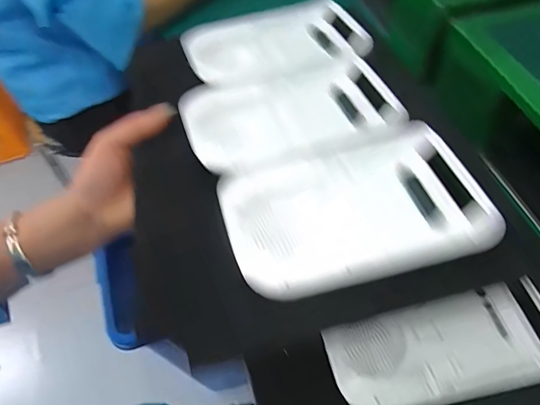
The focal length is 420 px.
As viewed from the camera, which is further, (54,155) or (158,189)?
(54,155)

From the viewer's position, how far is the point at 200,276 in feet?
1.40

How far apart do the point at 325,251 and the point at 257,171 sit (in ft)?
0.25

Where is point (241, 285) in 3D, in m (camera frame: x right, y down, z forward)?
(-0.030, 0.086, 0.432)

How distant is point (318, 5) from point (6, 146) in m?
1.36

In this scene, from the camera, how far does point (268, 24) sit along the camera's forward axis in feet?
1.35

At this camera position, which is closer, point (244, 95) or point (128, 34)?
point (244, 95)

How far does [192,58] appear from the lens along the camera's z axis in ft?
1.23

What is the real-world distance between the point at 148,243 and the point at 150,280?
0.05 meters

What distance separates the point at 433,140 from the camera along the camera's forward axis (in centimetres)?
29.2

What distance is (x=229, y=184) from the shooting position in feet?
0.91

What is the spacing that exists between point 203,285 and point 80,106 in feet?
1.61

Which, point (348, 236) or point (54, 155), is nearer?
point (348, 236)

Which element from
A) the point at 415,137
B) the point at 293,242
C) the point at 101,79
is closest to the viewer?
the point at 293,242

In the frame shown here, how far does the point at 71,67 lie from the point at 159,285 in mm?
486

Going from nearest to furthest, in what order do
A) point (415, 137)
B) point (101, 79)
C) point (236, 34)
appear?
point (415, 137), point (236, 34), point (101, 79)

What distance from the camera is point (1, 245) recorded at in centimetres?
34.4

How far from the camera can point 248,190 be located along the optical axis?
0.28 m

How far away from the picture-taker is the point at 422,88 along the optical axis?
0.52 metres

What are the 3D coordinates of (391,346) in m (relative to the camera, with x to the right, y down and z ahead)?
(0.086, 0.102, 0.297)

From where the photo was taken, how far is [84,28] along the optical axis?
599 millimetres

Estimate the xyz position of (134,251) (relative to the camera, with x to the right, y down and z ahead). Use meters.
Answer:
(-0.129, 0.046, 0.396)

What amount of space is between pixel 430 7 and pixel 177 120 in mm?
315
